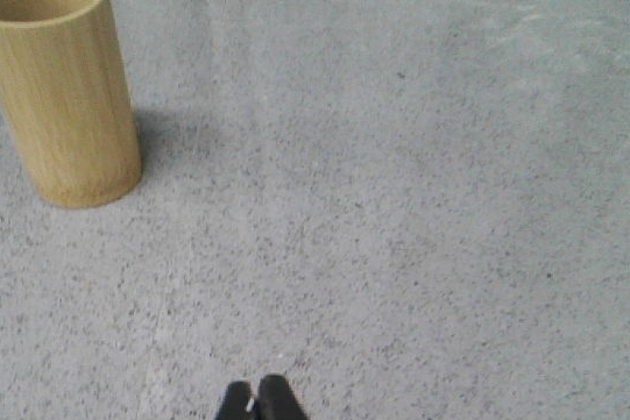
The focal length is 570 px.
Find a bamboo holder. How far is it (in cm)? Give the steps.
Location: (56, 99)
Edge pixels: (2, 109), (126, 83)
Span in the image = √((126 - 2)² + (109 - 83)²) = 127 px
Real span ≈ 7.4 cm
Depth = focal length · real span / span in the image = 570 · 7.4 / 127 = 33.2 cm
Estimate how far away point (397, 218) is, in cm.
38.3
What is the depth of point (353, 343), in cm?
31.6
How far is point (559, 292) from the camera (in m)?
0.34
